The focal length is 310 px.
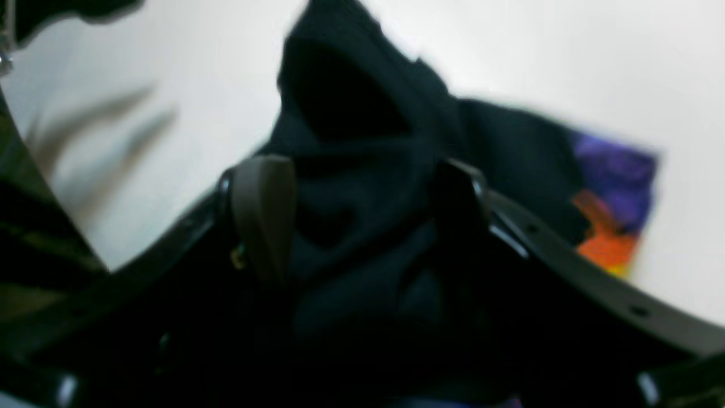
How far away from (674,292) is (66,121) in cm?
47.4

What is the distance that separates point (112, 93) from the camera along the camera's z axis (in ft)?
0.935

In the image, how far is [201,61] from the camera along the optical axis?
283mm

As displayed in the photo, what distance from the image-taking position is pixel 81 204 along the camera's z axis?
0.249m

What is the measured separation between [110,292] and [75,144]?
1.004 ft

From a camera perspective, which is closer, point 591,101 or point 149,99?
point 591,101

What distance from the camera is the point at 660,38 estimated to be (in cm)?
23.1

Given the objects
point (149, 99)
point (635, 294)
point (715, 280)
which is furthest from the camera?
point (149, 99)

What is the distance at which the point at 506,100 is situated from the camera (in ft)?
0.743

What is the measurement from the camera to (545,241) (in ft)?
0.235

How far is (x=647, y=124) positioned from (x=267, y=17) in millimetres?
320

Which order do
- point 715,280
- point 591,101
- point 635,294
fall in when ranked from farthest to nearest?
1. point 591,101
2. point 715,280
3. point 635,294

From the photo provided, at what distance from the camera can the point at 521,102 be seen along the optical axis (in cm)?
22.4

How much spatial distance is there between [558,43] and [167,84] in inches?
13.09

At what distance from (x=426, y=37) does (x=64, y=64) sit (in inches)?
14.08

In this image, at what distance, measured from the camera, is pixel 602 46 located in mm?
235

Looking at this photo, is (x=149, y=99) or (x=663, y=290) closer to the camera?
(x=663, y=290)

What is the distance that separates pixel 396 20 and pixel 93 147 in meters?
0.286

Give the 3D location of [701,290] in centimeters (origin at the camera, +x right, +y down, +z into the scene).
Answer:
(18.2, 4.7, 16.4)

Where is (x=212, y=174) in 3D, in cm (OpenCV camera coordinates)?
(-11.5, -2.3, 23.7)

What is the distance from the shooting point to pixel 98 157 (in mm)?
263

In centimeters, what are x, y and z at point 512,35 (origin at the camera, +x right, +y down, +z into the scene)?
(12.1, -13.6, 24.9)
